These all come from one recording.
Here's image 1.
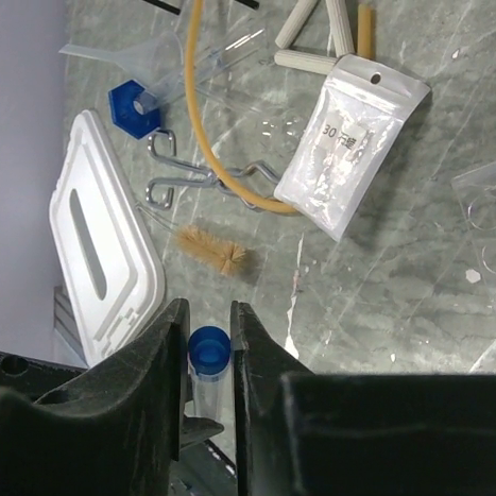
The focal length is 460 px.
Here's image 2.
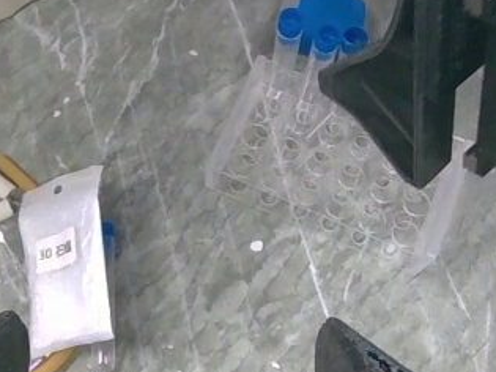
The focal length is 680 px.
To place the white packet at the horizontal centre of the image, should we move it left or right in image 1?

left

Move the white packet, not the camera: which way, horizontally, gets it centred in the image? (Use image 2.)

right

